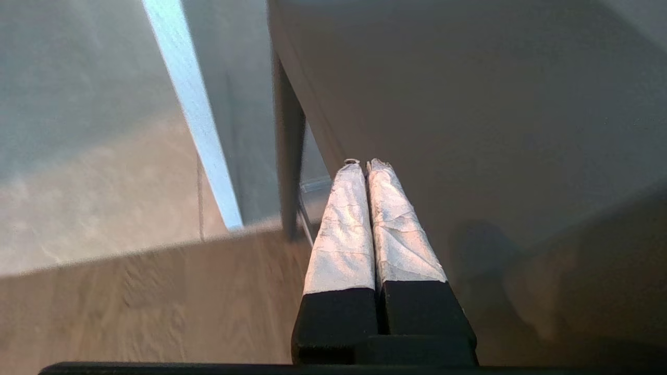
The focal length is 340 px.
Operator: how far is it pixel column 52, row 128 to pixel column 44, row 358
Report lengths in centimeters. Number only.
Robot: 64.8
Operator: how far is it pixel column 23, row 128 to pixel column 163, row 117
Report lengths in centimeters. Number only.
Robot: 37.9
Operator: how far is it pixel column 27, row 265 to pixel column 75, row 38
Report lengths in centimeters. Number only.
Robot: 89.7
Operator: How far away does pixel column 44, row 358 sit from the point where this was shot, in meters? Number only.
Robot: 0.664
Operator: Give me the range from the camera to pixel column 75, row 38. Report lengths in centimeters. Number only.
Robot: 121.6
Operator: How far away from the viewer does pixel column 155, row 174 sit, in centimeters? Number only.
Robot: 92.1
